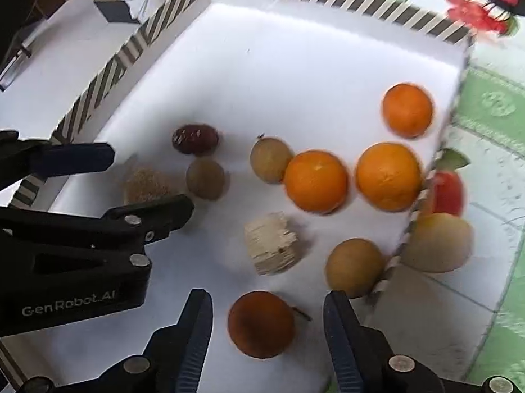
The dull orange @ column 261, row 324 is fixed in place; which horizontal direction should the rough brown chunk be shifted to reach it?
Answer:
Right
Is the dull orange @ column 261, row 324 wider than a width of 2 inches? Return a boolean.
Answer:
False
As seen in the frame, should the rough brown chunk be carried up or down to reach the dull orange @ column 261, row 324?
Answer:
Down
